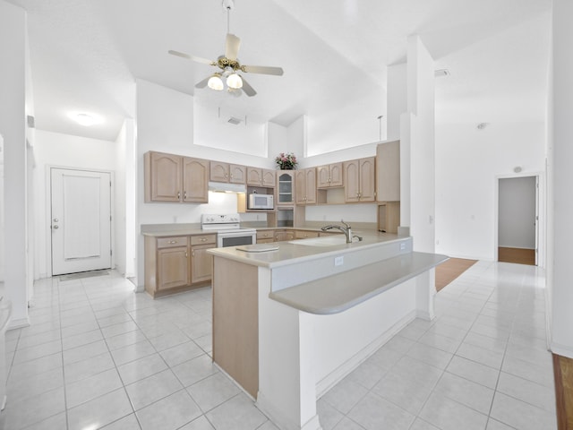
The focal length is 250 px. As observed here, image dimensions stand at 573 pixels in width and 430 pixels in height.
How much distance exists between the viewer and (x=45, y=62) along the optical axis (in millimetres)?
3316

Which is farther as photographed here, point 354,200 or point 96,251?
point 96,251

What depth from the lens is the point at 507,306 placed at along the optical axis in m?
3.33

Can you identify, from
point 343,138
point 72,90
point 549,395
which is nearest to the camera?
point 549,395

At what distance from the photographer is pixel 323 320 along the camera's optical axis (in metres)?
1.79

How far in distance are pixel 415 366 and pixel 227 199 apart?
13.3 ft

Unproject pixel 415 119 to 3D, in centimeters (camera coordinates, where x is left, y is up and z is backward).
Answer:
(-157, 116, -309)

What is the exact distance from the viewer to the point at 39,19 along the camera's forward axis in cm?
272

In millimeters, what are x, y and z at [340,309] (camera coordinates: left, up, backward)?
(-260, -453, -1218)

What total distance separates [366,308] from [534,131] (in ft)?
21.0

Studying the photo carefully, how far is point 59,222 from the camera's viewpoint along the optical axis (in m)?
5.26

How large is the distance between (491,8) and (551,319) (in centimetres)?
308

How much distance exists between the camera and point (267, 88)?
4348mm

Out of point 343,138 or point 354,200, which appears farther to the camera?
point 343,138

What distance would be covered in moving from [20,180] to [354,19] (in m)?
4.07

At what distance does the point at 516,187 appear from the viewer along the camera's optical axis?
25.0 ft

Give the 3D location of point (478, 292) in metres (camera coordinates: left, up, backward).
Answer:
(-2.97, -1.20, -3.93)

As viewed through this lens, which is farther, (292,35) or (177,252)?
(177,252)

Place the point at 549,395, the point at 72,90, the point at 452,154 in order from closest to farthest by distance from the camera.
the point at 549,395
the point at 72,90
the point at 452,154

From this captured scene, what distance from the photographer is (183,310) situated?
327 cm

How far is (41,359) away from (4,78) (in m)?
2.88

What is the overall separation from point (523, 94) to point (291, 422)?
6052 mm

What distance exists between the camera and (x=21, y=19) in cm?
268
